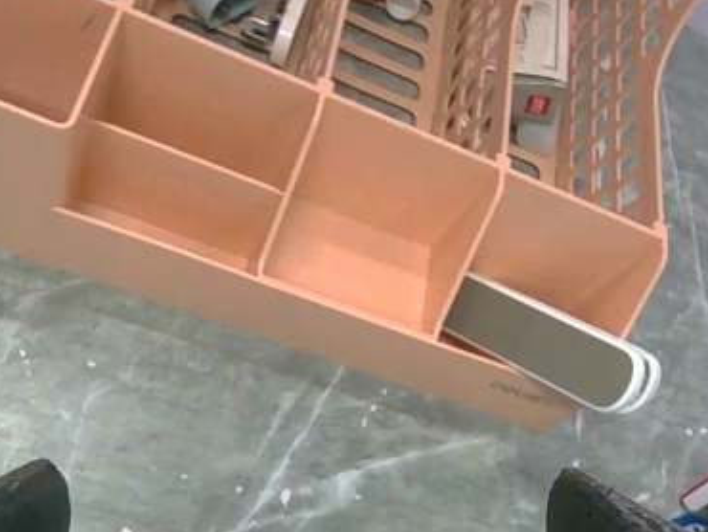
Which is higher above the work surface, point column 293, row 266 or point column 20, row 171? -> Point column 20, row 171
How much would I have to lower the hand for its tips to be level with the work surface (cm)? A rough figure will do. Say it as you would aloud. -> Eighteen centimetres
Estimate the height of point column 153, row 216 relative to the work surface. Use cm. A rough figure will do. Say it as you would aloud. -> Three centimetres
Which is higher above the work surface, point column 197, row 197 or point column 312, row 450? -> Point column 197, row 197
